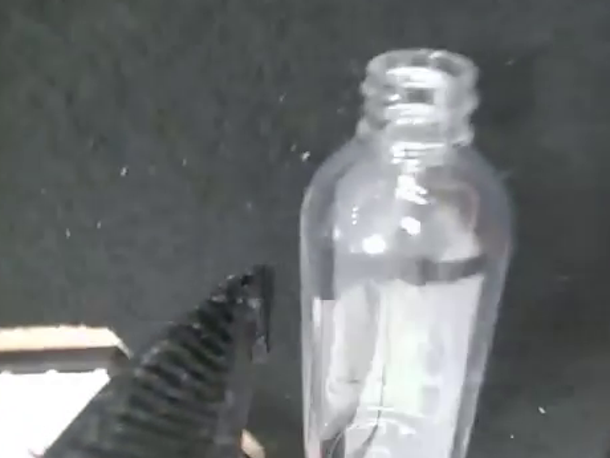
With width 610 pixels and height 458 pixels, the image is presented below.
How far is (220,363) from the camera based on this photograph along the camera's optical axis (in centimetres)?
10.3

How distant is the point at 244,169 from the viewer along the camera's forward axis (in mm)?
140

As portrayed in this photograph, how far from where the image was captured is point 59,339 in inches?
6.94

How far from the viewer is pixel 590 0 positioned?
0.361 ft

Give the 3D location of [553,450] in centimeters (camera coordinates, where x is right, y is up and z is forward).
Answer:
(7.3, -6.5, 17.7)

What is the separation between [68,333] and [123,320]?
0.018m

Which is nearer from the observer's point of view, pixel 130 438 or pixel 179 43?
pixel 130 438

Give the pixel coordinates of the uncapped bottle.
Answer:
[401,296]

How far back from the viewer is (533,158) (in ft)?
0.420

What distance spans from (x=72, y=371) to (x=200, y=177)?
0.076m

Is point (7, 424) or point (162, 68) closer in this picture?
point (162, 68)

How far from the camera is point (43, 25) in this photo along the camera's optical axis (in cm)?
12.8

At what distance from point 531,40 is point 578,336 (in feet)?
0.261

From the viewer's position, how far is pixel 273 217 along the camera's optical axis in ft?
0.476

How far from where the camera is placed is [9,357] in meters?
0.182

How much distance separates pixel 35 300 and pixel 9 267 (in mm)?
11

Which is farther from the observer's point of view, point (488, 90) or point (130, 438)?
point (488, 90)

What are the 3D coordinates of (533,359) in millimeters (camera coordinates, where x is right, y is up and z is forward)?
(61, -35, 160)
